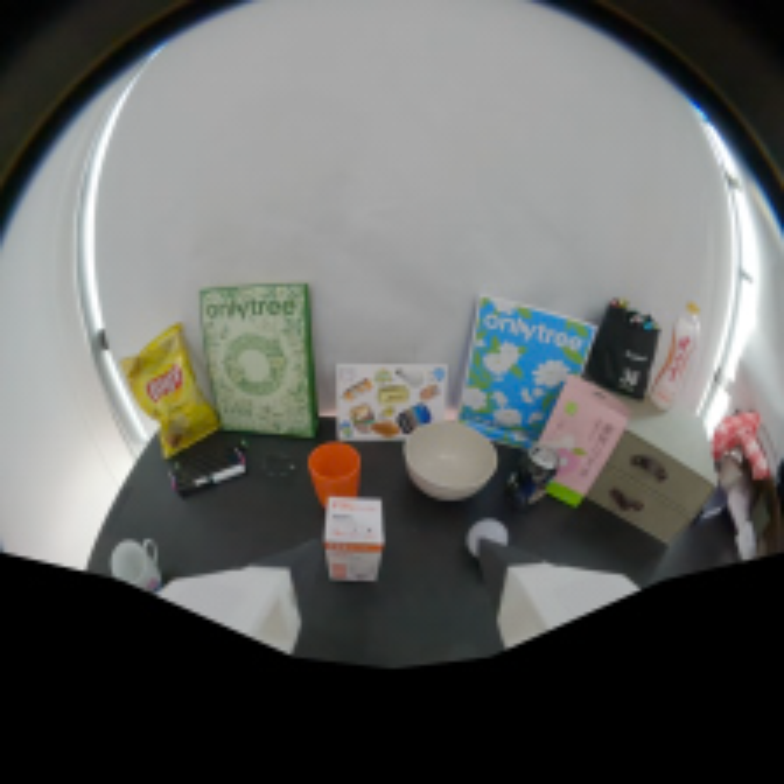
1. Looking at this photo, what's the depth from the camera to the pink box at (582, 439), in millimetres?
436 mm.
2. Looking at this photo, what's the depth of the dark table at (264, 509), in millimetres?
434 mm.
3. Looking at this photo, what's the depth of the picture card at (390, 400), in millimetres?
575 mm.
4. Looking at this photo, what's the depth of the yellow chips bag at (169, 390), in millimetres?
470 mm.
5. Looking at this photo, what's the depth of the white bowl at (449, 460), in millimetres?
534 mm.
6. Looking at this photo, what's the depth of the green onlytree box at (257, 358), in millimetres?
500 mm.
